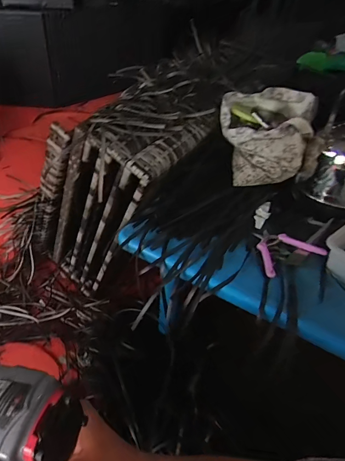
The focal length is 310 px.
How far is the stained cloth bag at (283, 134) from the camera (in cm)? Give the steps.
Edge pixels: (224, 137), (321, 138)
True size ≈ 25.4 cm
Size in pixels = √((321 - 224)² + (138 - 137)²) = 97 px
Distance = focal length × true size / size in pixels = 310 × 25.4 / 97 = 81.2 cm
